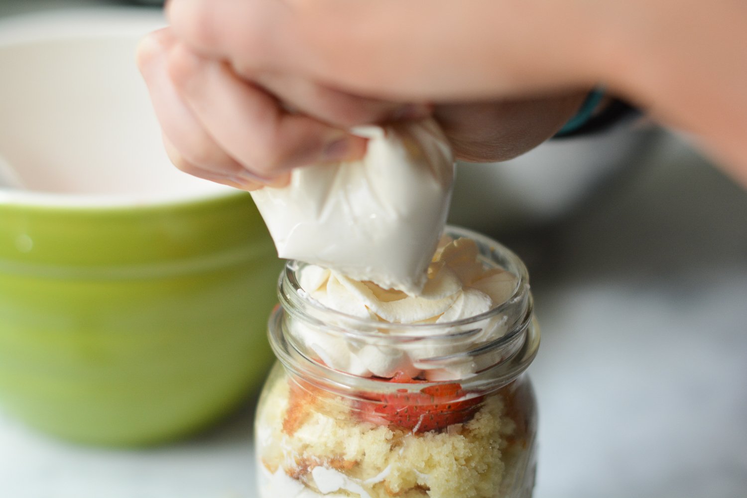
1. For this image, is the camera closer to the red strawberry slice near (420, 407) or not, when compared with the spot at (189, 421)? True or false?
true
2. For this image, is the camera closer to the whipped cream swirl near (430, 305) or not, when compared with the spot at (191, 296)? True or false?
true
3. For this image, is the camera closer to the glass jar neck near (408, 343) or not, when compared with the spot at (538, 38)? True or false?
false
